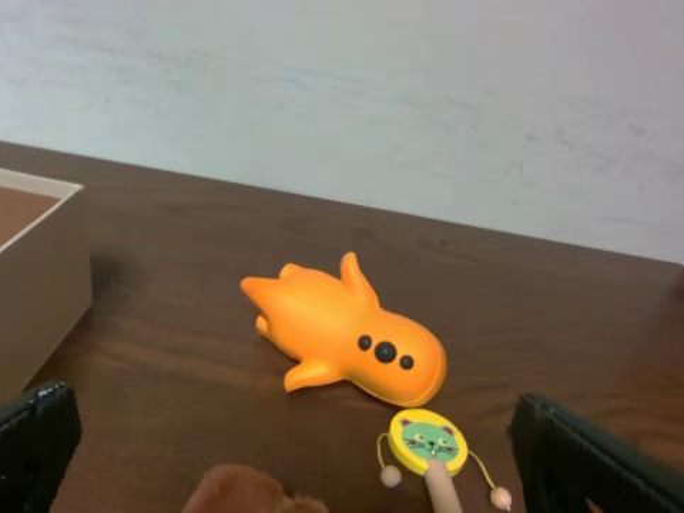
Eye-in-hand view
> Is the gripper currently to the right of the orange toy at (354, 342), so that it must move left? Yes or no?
no
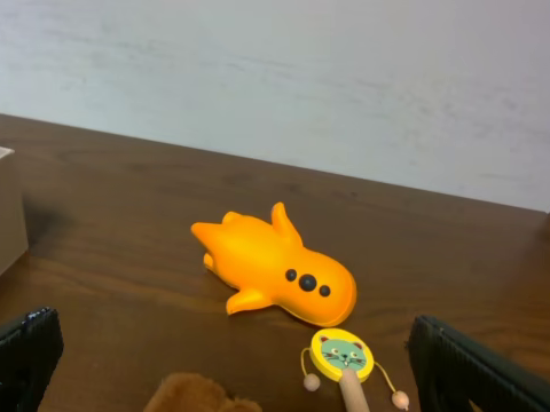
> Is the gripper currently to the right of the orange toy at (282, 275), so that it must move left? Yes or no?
no
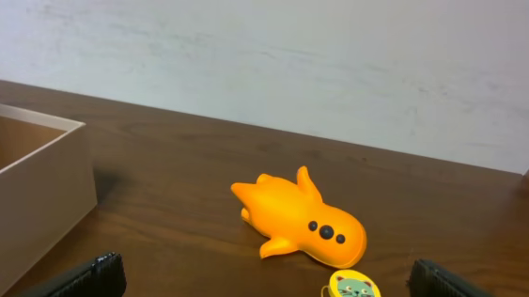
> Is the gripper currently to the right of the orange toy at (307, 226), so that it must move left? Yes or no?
no
